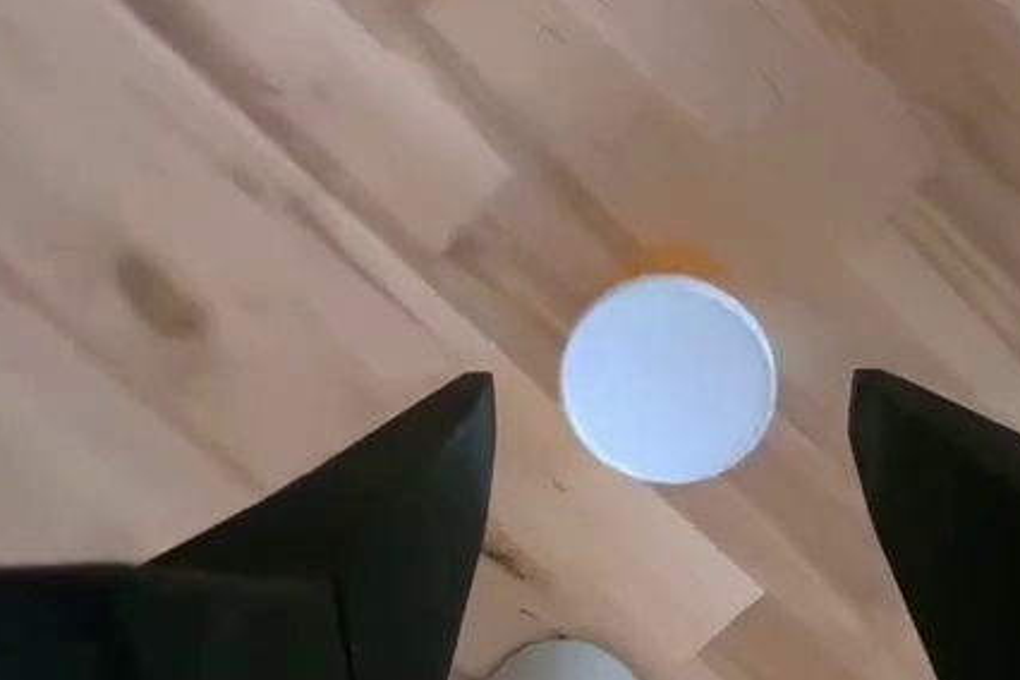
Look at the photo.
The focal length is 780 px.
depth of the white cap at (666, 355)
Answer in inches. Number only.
6.0

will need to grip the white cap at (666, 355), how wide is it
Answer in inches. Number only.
1.6

